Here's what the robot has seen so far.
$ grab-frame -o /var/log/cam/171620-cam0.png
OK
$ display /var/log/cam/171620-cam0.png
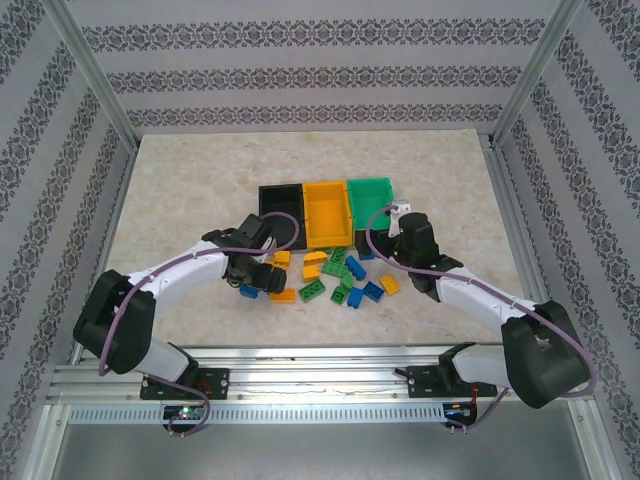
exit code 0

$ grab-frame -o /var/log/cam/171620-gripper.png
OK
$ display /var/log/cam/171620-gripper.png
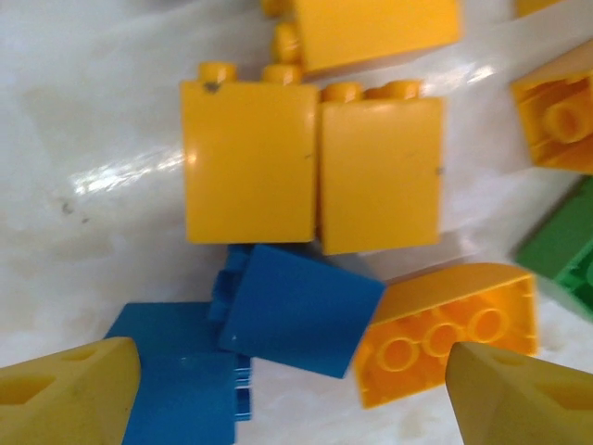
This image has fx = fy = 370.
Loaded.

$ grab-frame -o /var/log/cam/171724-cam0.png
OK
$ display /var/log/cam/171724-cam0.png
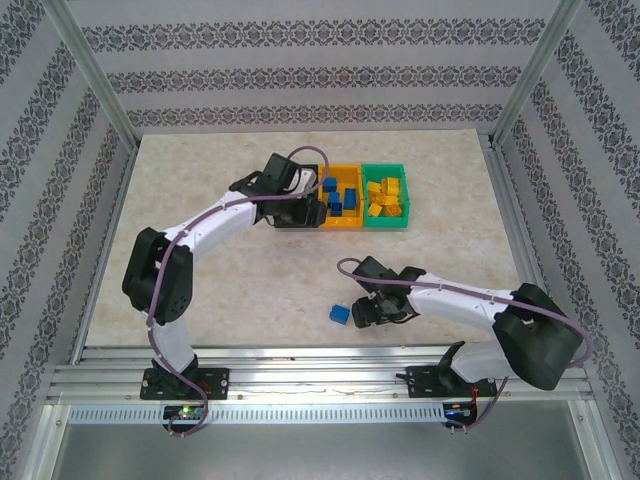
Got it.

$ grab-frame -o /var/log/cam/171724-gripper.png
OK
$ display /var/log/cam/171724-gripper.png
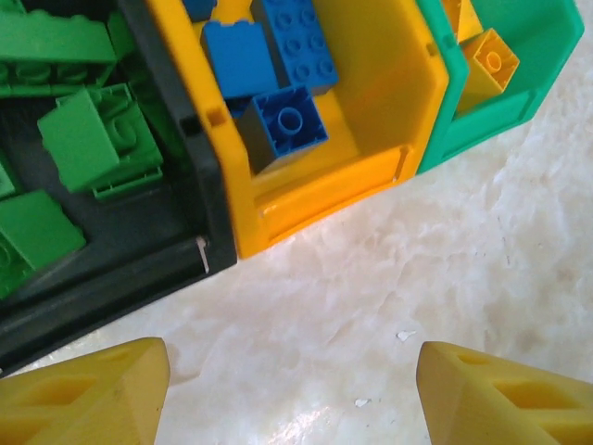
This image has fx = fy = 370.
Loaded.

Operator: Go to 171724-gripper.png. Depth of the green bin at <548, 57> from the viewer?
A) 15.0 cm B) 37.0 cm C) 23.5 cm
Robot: C) 23.5 cm
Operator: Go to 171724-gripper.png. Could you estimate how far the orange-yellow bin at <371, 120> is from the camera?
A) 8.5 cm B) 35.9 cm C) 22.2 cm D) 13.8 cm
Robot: C) 22.2 cm
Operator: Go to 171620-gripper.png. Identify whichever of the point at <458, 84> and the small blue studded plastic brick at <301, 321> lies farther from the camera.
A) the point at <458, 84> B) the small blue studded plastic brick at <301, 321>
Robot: A) the point at <458, 84>
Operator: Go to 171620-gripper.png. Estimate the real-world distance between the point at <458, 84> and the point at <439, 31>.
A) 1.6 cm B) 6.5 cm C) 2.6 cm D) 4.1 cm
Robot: D) 4.1 cm
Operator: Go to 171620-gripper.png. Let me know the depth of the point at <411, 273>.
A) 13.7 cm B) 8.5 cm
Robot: A) 13.7 cm
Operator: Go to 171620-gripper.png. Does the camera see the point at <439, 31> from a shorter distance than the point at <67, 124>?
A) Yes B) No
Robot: A) Yes
